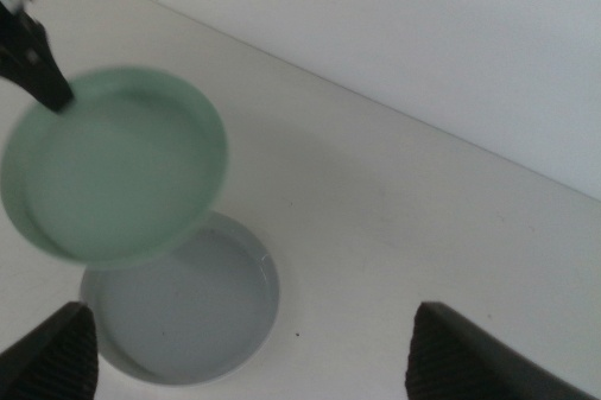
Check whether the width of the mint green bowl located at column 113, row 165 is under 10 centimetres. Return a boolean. false
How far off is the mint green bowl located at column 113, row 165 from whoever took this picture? 45.4 centimetres
